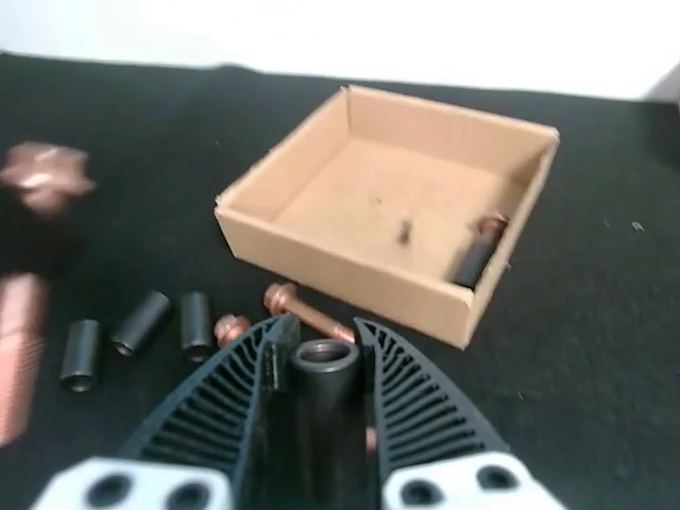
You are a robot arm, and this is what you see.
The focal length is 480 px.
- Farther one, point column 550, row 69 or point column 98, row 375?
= point column 550, row 69
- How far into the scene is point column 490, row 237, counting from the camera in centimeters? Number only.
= 27.9
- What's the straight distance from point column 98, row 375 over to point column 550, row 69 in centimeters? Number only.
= 39.7
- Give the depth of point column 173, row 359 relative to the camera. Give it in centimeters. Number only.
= 27.1
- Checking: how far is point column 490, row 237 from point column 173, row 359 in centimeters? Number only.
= 19.2
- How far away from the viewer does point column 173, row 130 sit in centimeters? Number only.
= 43.3
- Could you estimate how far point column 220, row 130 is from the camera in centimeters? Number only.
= 42.6
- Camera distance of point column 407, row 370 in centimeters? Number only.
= 10.5
